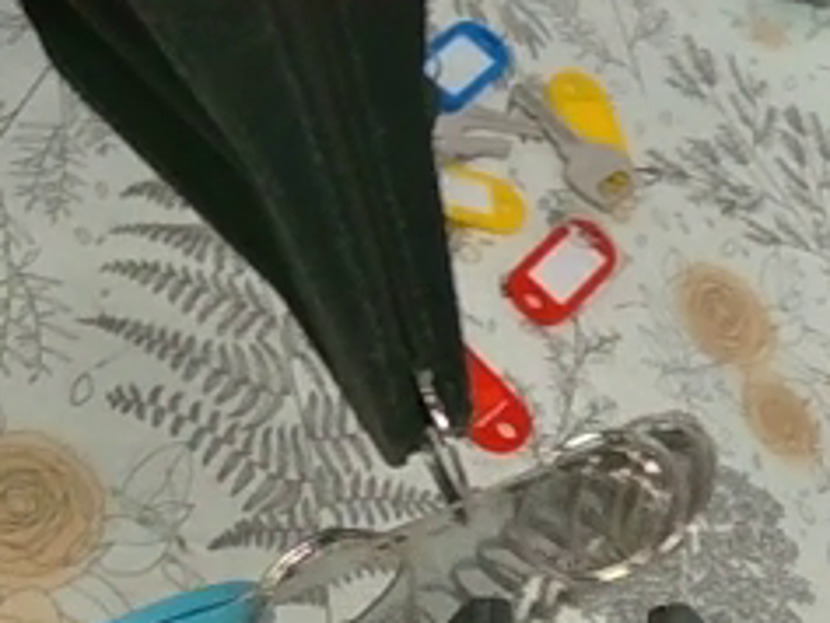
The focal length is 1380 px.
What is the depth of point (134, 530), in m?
0.321
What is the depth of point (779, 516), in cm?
42.6
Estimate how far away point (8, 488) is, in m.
0.311
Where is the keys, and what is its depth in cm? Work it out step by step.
Position in the image: (593, 166)
Edge pixels: (512, 103), (628, 194)
Size in pixels = √((628 − 512)² + (194 − 103)²) = 147 px
Actual size ≈ 4.9 cm
Depth = focal length × actual size / size in pixels = 1380 × 4.9 / 147 = 46.0 cm
